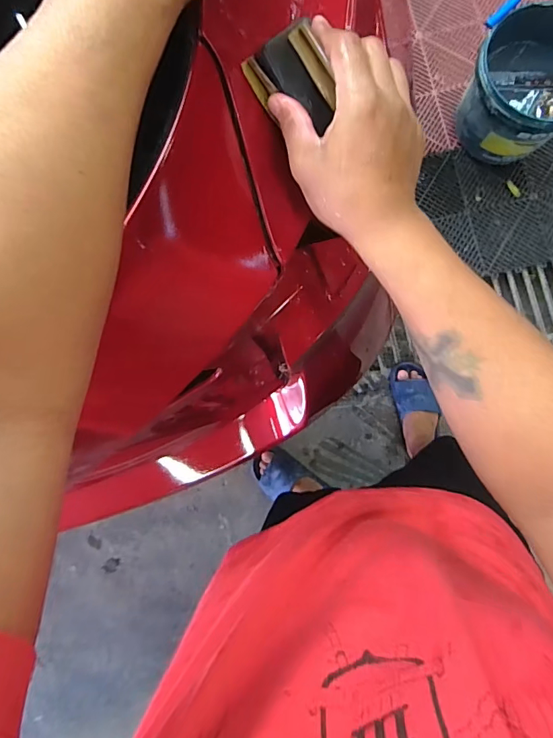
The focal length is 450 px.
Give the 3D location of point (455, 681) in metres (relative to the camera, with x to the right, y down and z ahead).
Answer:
(0.088, 0.144, 0.250)

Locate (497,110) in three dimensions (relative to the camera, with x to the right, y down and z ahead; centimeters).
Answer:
(55.7, -65.8, 99.6)

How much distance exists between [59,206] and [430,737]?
277mm

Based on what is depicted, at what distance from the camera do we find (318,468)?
1.427 m

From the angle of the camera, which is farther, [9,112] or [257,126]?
[257,126]

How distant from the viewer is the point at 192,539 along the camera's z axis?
1525mm

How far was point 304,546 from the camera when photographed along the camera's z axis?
1.451 feet

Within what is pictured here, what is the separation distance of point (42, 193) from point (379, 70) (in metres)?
0.241

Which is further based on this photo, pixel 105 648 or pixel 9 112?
pixel 105 648

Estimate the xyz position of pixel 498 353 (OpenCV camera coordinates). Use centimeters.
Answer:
(14.3, -1.5, 28.6)

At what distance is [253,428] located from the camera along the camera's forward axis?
713 mm

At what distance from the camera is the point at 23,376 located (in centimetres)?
16.4

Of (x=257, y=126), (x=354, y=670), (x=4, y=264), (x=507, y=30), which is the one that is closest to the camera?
(x=4, y=264)

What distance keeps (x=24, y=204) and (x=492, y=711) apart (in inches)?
11.00

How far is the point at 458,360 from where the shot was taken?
29.4 cm

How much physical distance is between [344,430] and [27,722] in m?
1.258

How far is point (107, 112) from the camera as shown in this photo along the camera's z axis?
18.5cm

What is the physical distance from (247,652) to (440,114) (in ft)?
4.815

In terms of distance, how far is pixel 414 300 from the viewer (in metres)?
0.298

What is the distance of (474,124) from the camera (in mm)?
1136

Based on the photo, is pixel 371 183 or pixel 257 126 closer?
pixel 371 183

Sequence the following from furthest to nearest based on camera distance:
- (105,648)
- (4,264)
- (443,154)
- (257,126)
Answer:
(105,648) > (443,154) > (257,126) > (4,264)

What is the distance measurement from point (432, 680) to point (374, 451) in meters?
1.170
